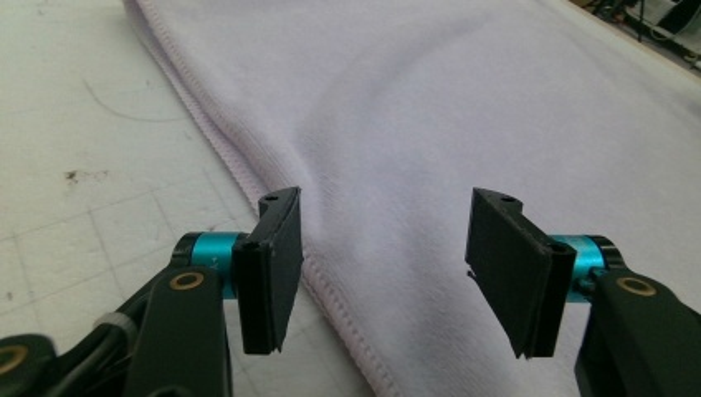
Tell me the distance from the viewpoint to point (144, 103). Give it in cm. Roughly 15.3 centimetres from the viewpoint.
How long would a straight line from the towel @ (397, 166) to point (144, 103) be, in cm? It comes to 11.4 centimetres.
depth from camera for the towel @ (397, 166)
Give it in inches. It's about 6.6 inches away.
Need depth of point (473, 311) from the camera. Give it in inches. Close to 4.3 inches.
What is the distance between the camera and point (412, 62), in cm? Close to 23.2 centimetres.
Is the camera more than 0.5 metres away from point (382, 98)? nope
